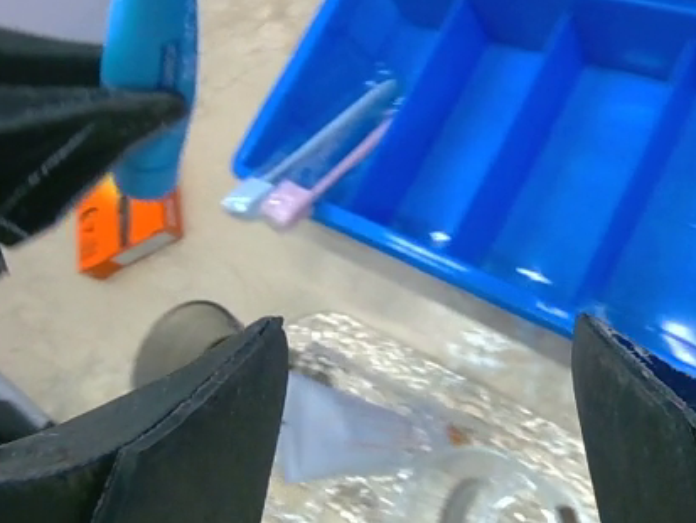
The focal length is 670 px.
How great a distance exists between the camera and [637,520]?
0.10 meters

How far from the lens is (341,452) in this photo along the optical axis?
0.30 meters

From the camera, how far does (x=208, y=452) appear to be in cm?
10.0

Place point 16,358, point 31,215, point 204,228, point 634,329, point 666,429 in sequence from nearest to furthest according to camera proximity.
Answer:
point 666,429 → point 31,215 → point 634,329 → point 204,228 → point 16,358

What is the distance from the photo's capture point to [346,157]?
487mm

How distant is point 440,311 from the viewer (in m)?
0.45

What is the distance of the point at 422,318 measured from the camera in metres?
0.46

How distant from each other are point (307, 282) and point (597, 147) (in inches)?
9.29

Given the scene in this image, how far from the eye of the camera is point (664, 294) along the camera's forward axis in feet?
1.24

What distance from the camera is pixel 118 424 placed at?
90 mm

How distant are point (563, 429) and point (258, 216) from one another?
22.7 cm

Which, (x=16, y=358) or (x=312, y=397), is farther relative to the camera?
(x=16, y=358)

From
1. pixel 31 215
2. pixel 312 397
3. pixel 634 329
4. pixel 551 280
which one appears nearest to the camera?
pixel 31 215

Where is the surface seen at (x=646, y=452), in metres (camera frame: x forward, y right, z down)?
(0.091, 0.043, 0.028)

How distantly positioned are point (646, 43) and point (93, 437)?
402 millimetres

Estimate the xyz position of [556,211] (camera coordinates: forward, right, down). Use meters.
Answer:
(0.428, 0.139, -0.033)

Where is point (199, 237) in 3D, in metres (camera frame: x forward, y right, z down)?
(0.594, -0.126, -0.021)

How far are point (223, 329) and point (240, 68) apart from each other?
316 mm

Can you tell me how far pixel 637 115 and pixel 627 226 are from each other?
8.7 cm

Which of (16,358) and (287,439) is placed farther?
(16,358)

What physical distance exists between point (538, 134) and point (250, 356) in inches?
14.05

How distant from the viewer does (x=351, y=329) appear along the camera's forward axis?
484mm

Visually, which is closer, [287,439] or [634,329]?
[287,439]
